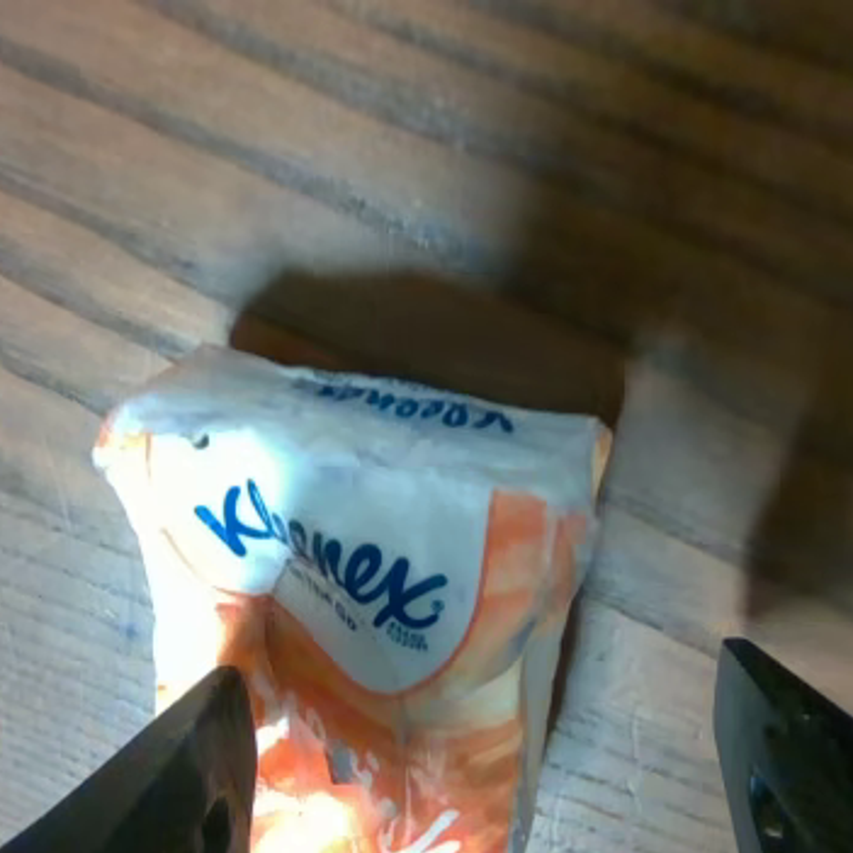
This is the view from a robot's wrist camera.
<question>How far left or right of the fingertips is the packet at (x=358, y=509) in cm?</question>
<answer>1 centimeter left</answer>
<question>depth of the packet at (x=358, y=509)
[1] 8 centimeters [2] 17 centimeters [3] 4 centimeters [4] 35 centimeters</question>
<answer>1</answer>
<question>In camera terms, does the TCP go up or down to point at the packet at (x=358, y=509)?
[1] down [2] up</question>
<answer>2</answer>
